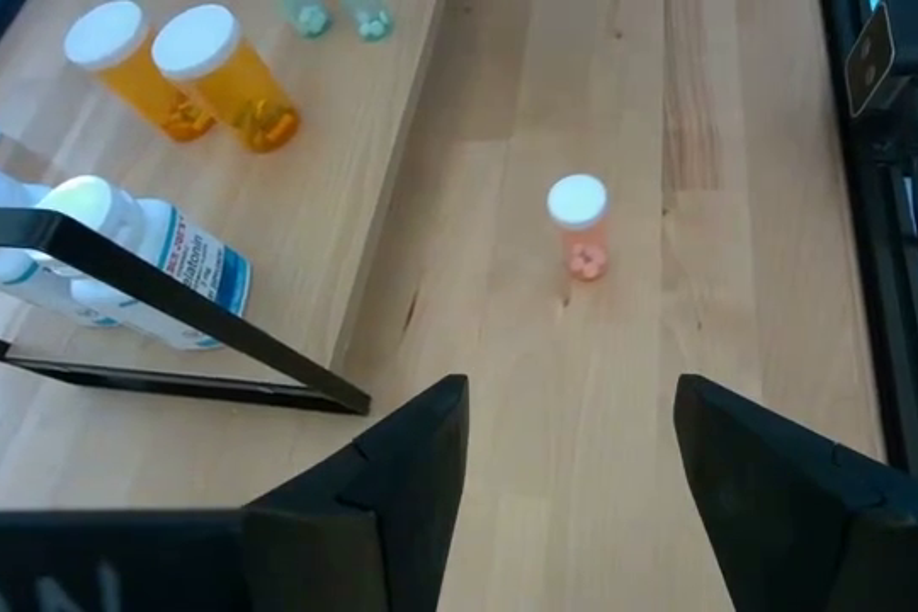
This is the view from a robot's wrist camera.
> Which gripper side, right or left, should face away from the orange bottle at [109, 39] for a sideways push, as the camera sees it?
right
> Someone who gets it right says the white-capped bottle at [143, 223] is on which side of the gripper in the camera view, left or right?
left
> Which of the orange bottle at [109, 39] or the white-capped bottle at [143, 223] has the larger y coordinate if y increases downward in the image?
the white-capped bottle
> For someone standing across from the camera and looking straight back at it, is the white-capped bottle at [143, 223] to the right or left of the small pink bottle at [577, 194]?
right
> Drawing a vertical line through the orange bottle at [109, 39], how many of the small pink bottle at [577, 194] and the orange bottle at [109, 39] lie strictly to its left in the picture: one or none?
none
